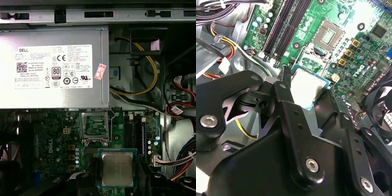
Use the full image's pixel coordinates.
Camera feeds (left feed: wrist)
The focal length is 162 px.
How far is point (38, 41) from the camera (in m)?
0.157
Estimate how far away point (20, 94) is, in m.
0.156
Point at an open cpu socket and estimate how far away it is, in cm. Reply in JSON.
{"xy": [95, 127], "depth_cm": 29.6}
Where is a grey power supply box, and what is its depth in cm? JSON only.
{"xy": [43, 65], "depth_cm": 15.7}
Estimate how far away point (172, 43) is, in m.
0.226
